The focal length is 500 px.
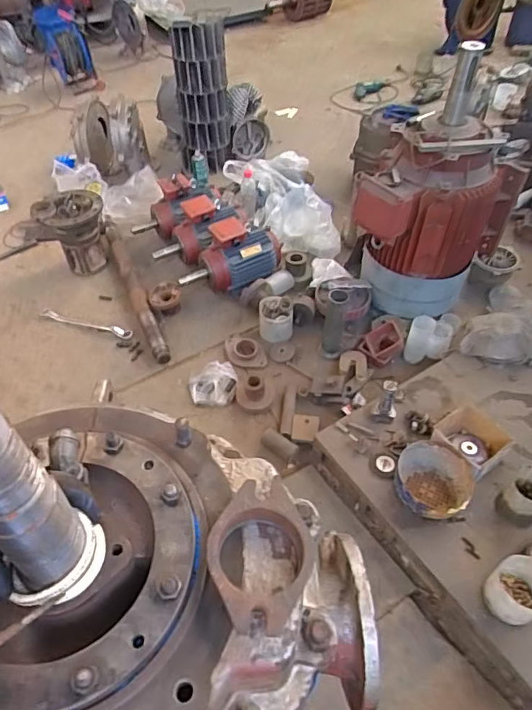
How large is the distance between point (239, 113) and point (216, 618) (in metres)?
2.453

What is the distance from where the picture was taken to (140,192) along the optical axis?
6.880 ft

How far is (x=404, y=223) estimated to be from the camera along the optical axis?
140.8cm

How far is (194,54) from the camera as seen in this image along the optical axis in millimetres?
2081

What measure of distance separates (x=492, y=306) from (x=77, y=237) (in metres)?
1.487

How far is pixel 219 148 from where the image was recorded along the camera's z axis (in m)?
2.294

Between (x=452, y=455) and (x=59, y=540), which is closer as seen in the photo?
(x=59, y=540)

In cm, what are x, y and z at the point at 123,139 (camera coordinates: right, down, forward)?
(-61.5, -92.7, 215.5)

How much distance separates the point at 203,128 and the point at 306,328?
120.6 cm

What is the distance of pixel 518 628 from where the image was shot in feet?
3.382

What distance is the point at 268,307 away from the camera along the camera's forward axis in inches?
63.24

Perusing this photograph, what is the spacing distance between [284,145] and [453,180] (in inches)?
55.62

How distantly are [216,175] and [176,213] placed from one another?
1.816 feet

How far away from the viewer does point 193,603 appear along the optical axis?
1.392 feet

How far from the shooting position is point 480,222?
148.7 centimetres

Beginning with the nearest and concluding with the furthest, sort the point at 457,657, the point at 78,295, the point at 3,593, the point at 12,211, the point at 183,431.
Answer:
the point at 3,593 → the point at 183,431 → the point at 457,657 → the point at 78,295 → the point at 12,211

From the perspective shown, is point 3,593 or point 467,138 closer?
point 3,593

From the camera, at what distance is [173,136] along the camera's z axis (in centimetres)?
257.4

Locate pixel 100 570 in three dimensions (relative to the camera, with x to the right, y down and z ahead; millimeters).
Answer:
(-148, 192, 439)

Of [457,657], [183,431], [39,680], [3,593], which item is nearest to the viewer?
[39,680]

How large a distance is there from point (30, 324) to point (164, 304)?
1.613 ft

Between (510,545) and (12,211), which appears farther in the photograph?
(12,211)

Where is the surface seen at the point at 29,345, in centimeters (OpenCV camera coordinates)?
(-81.1, -3.2, 168.7)
